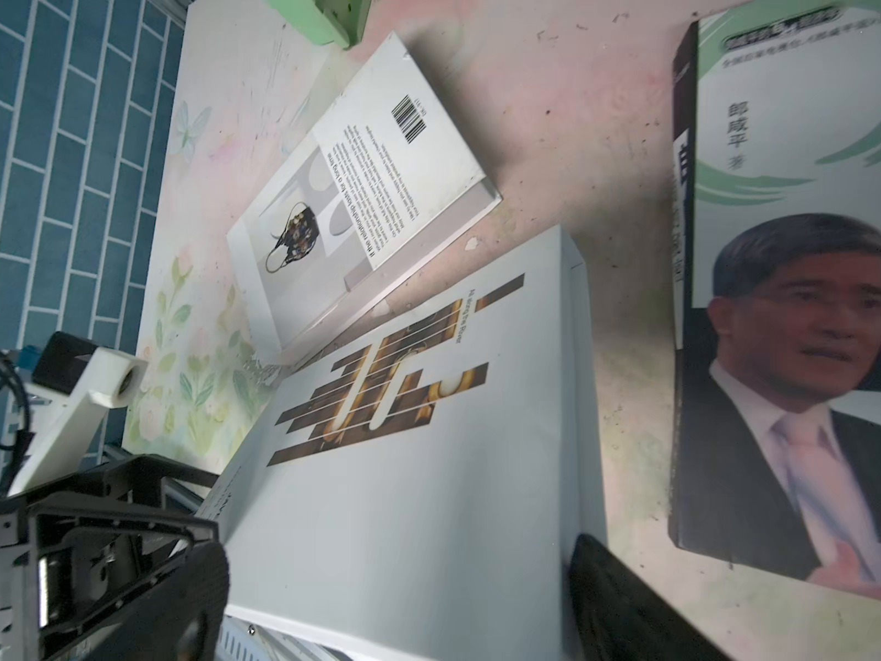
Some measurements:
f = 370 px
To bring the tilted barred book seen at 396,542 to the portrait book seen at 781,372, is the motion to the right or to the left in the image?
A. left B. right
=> B.
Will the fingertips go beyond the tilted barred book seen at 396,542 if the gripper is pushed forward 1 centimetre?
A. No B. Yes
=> A.
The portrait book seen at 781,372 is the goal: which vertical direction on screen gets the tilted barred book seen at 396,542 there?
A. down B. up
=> B.
